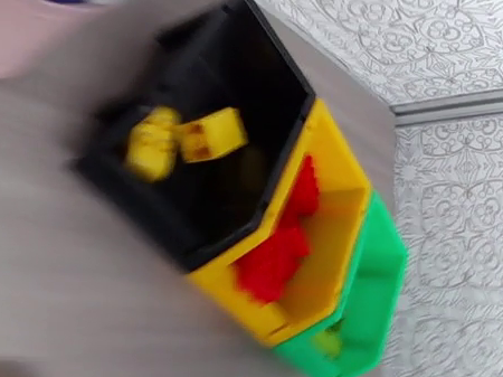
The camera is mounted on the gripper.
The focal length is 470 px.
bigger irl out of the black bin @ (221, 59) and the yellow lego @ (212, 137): the black bin
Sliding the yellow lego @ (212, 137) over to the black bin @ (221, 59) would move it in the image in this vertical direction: up.
